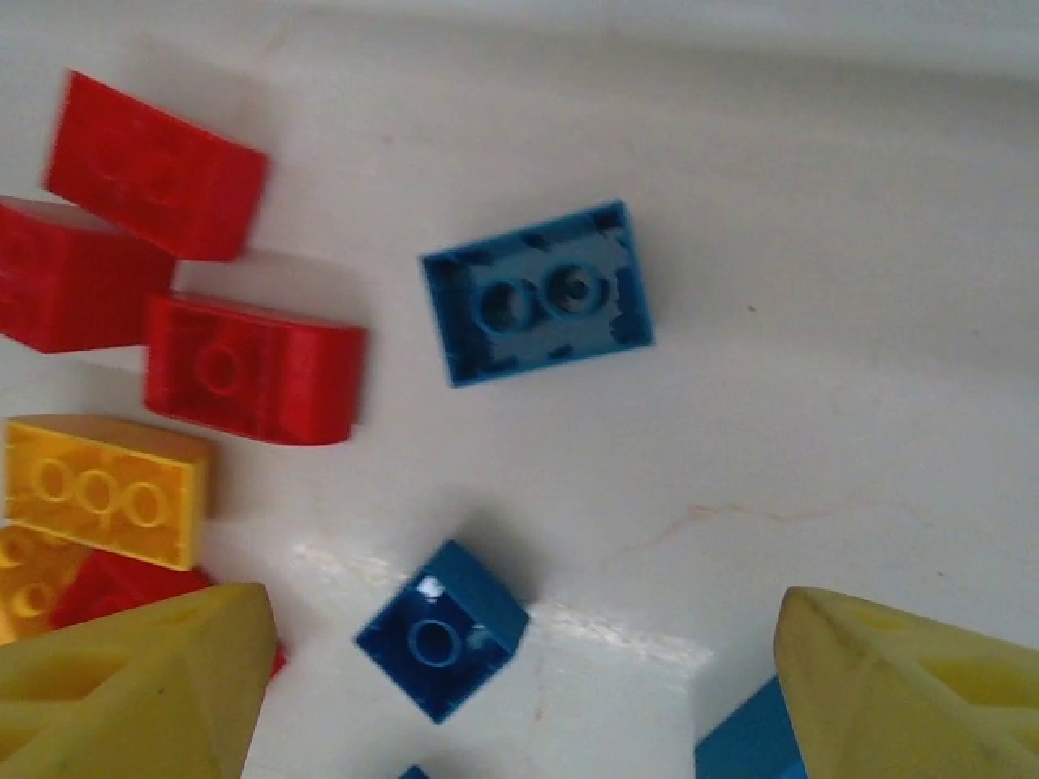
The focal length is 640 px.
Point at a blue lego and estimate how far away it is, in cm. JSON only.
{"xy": [539, 296], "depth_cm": 14.3}
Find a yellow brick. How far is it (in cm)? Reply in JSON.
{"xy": [103, 482], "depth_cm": 18.1}
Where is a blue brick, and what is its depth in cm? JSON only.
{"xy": [752, 745], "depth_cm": 15.2}
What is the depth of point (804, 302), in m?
0.15
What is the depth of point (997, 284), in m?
0.14
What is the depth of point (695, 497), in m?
0.16
